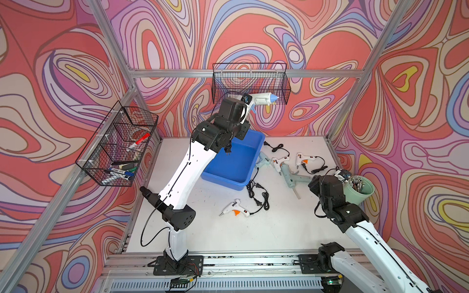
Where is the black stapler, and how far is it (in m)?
(144, 192), 0.926 m
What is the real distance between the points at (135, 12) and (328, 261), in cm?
123.3
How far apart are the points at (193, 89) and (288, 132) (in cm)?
68.1
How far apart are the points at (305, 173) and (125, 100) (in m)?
1.028
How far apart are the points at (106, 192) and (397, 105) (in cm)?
128.0
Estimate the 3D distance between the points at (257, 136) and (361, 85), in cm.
61.4
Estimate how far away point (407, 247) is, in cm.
70.4
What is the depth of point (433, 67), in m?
0.602
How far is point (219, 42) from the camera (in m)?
0.830
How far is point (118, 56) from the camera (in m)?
0.823
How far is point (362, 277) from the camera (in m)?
0.530
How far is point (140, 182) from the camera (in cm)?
103.9
